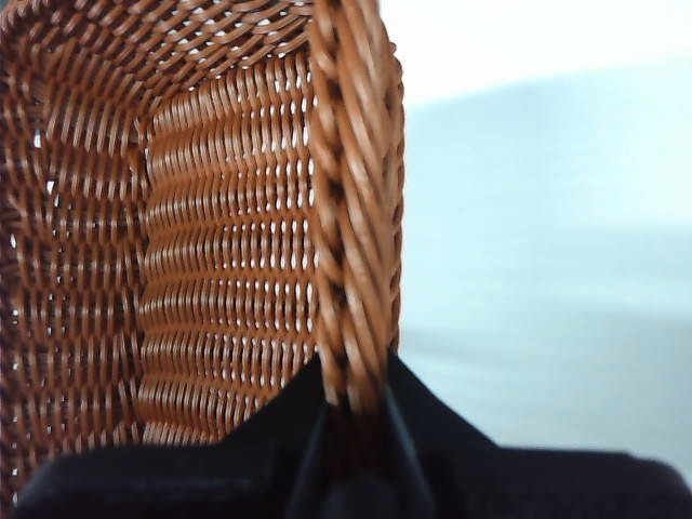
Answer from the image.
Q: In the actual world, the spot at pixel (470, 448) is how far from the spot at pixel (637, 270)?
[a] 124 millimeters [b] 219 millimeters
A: [b]
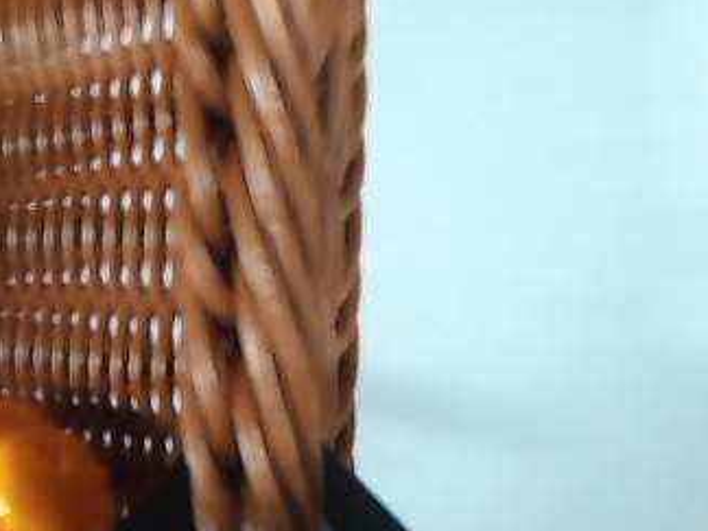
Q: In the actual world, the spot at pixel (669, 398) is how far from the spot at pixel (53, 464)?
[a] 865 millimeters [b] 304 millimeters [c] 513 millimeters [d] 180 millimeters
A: [d]
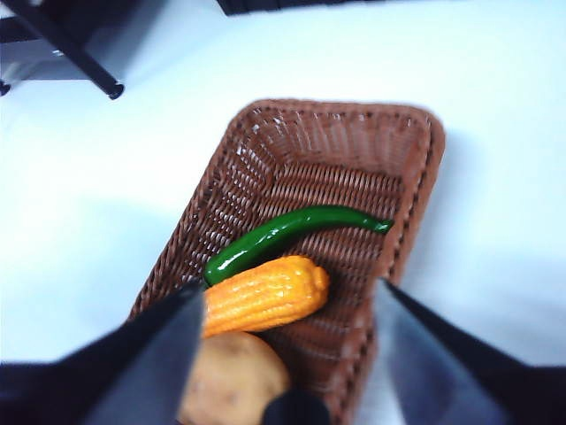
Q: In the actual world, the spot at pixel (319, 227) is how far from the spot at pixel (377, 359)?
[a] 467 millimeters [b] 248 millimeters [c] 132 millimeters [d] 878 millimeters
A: [b]
